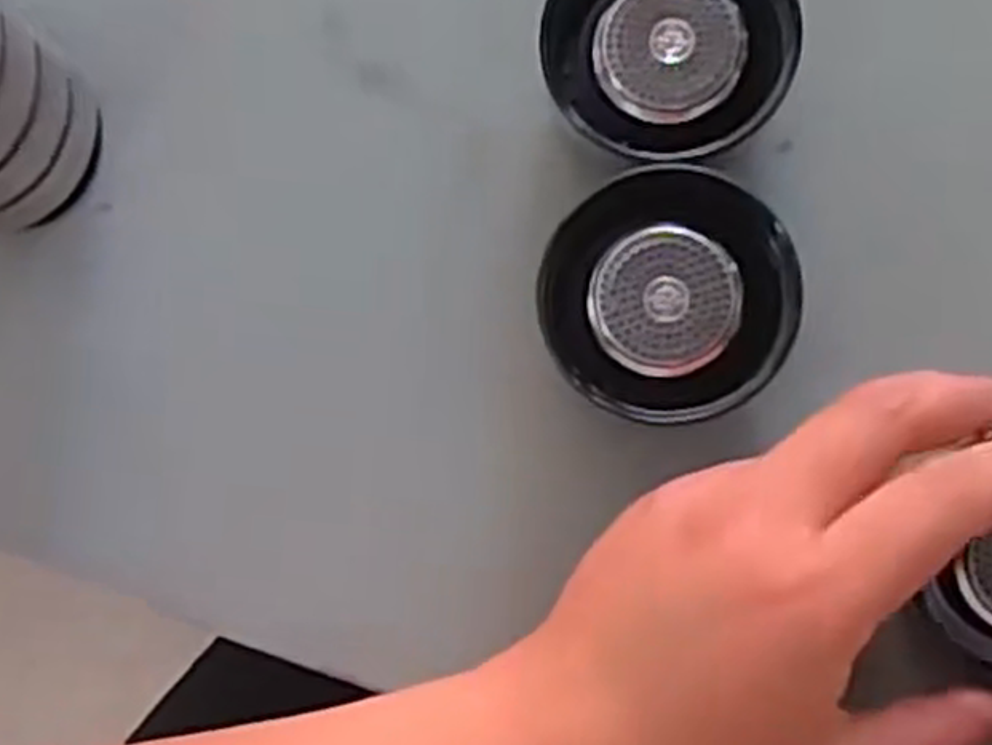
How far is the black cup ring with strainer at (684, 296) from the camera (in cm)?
33.3
